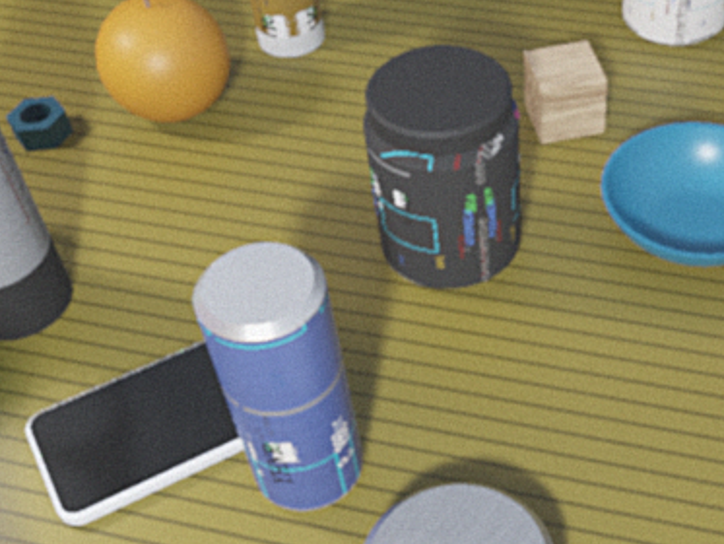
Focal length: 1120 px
**i need the depth for the bowl at pixel (701, 193)**
0.650 m

**i need the depth for the block at pixel (565, 92)**
0.675 m

**i need the depth for the spot at (307, 313)**
0.449 m

**i need the depth for the spot at (311, 306)**
0.450 m

**i need the depth for the spot at (216, 55)**
0.719 m

**i need the depth for the spot at (193, 410)**
0.579 m

**Tell me the distance between the bowl at pixel (701, 193) and the spot at (171, 84).**
0.325 m

